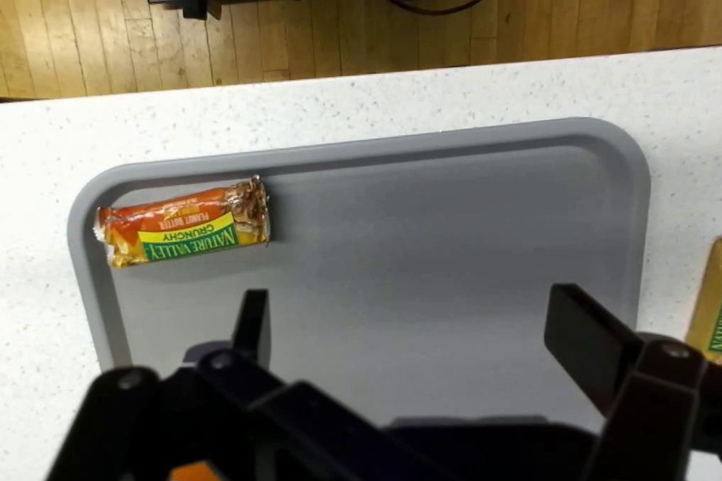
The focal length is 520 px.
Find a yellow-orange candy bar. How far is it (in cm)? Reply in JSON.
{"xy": [213, 220], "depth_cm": 35.8}
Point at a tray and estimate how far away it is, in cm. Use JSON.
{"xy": [434, 224], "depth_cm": 38.4}
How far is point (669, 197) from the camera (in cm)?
38.2
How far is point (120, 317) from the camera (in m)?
0.405
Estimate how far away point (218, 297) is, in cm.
40.2
